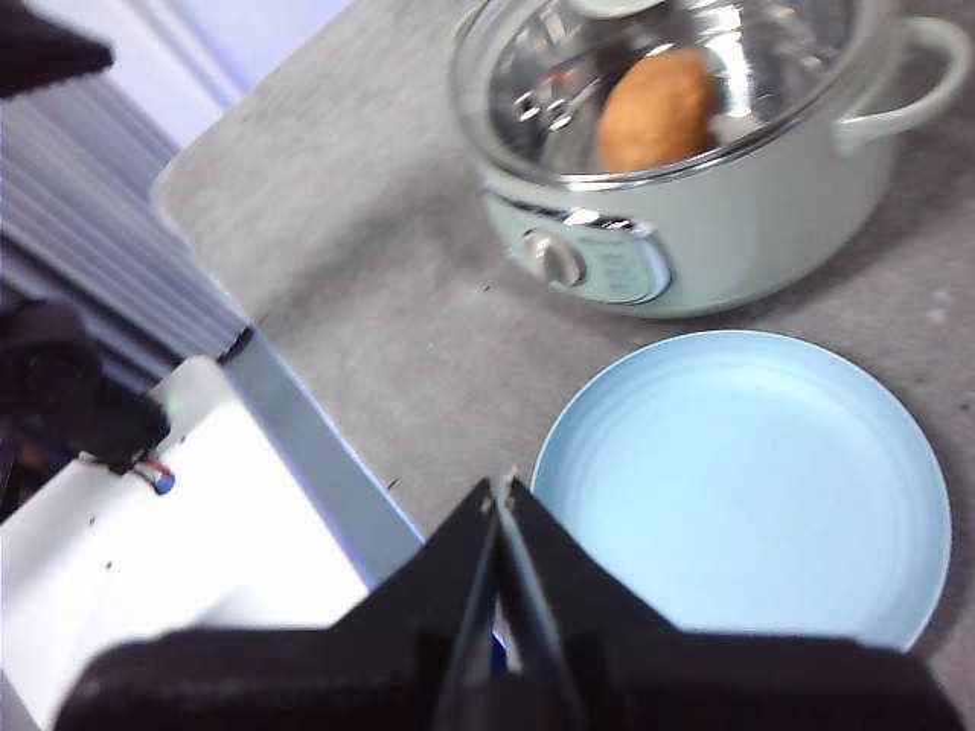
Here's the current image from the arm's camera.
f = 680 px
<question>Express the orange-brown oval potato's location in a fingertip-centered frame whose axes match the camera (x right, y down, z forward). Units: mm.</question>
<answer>(87, -163, 252)</answer>
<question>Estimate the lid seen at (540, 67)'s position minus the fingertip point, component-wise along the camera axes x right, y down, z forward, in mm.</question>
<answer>(26, -217, 312)</answer>
